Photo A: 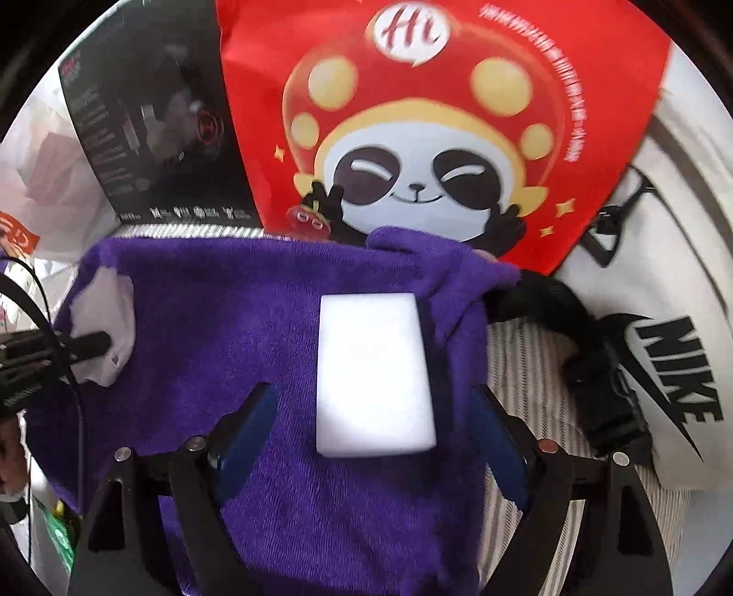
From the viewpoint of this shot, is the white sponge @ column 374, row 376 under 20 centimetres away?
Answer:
yes
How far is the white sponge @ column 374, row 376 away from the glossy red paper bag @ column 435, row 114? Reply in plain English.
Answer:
distance from the white sponge @ column 374, row 376 to the glossy red paper bag @ column 435, row 114 is roughly 12.5 centimetres
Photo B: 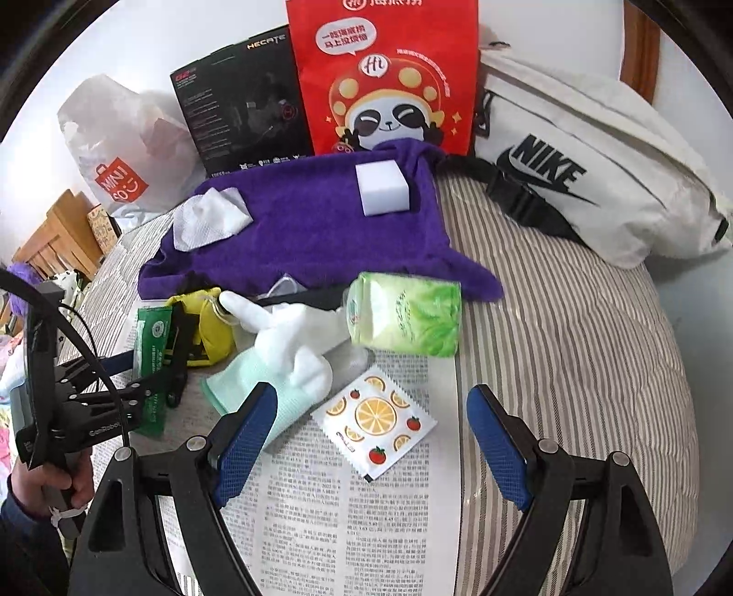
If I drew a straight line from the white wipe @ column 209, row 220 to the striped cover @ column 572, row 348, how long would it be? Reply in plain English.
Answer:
Taking depth into account, the white wipe @ column 209, row 220 and the striped cover @ column 572, row 348 are 41.9 centimetres apart.
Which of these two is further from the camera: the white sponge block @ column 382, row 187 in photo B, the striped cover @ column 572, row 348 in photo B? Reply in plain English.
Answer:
Given the white sponge block @ column 382, row 187 in photo B and the striped cover @ column 572, row 348 in photo B, the farther one from the lens is the white sponge block.
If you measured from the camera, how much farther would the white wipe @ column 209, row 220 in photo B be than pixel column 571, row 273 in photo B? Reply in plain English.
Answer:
Measured from the camera, the white wipe @ column 209, row 220 in photo B sits behind pixel column 571, row 273 in photo B by 5.8 centimetres.
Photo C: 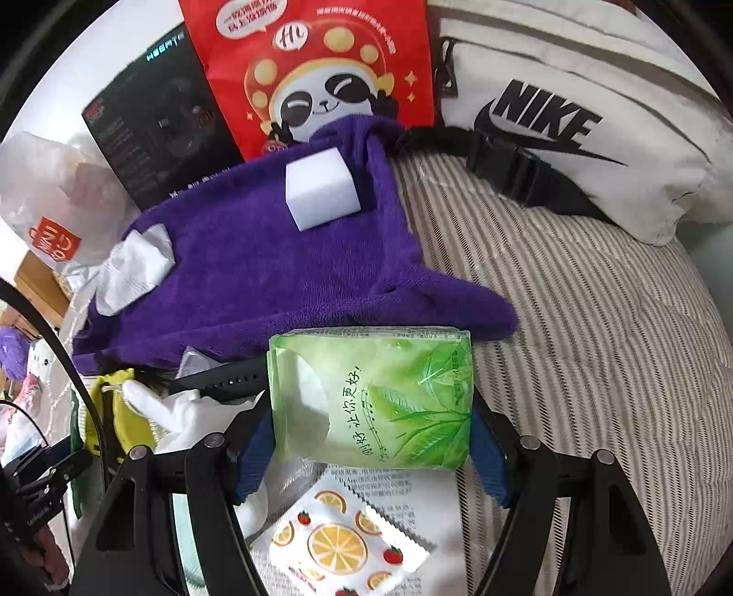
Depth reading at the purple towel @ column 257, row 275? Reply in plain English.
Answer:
The z-distance from the camera to the purple towel @ column 257, row 275 is 19.3 centimetres.
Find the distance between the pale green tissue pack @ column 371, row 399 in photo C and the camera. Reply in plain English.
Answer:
In camera coordinates, the pale green tissue pack @ column 371, row 399 in photo C has a depth of 9.1 centimetres.
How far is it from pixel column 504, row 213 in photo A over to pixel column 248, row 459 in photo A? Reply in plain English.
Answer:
The distance separating pixel column 504, row 213 in photo A and pixel column 248, row 459 in photo A is roughly 17.2 centimetres.
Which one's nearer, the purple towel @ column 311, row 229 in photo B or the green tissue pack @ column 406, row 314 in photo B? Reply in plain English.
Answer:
In the comparison between the purple towel @ column 311, row 229 in photo B and the green tissue pack @ column 406, row 314 in photo B, the closer to the camera is the green tissue pack.
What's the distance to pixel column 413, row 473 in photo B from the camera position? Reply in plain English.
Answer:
From the look of it, pixel column 413, row 473 in photo B is 16.0 centimetres from the camera.
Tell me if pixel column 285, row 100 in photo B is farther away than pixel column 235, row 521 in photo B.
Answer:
yes
